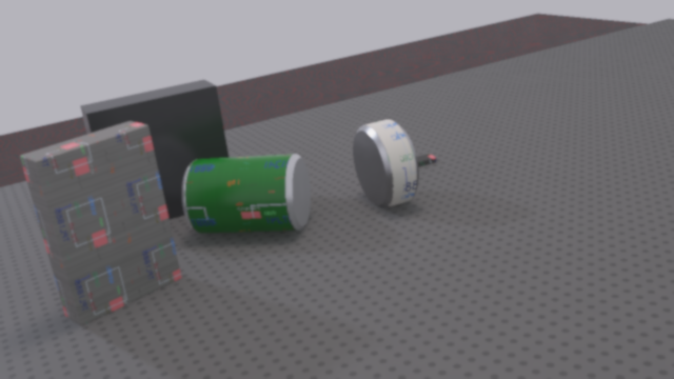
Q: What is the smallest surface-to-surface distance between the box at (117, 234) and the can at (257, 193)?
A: about 5.1 centimeters
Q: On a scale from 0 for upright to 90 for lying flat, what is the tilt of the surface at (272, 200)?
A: about 11 degrees
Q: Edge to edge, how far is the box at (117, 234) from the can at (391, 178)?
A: about 20.8 centimeters
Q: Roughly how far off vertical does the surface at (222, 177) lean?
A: about 49 degrees
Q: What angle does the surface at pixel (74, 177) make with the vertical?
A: about 0 degrees
